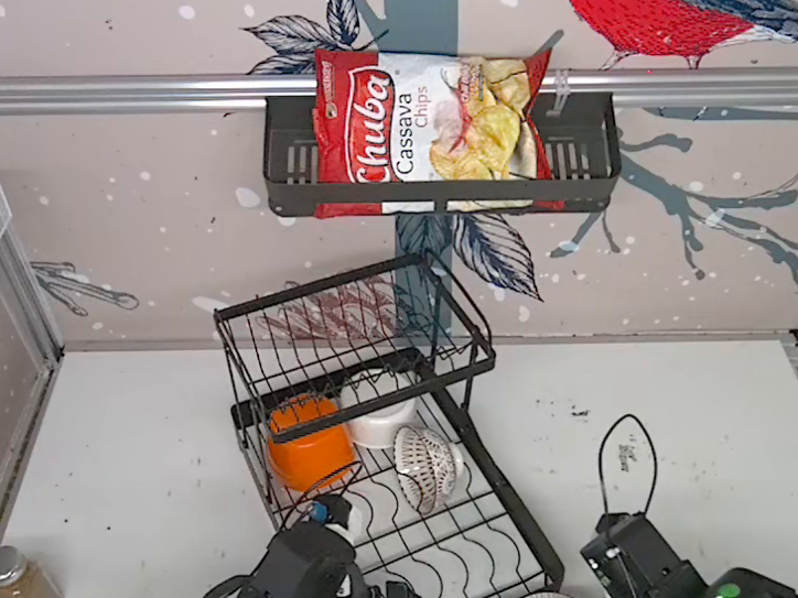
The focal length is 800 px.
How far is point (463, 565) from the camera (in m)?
0.961
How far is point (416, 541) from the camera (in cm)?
99.7
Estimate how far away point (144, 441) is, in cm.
112.3
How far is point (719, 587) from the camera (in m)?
0.619
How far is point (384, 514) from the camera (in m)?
1.018
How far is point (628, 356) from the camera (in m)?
1.223
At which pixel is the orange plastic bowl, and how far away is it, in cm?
(310, 444), 99.3 cm
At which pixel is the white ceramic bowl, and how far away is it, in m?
(385, 426), 1.049 m
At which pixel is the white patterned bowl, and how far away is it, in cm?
(431, 465), 95.2 cm
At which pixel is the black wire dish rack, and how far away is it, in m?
(348, 410), 0.825 m
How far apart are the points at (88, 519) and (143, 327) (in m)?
0.337
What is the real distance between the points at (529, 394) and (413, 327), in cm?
21.3
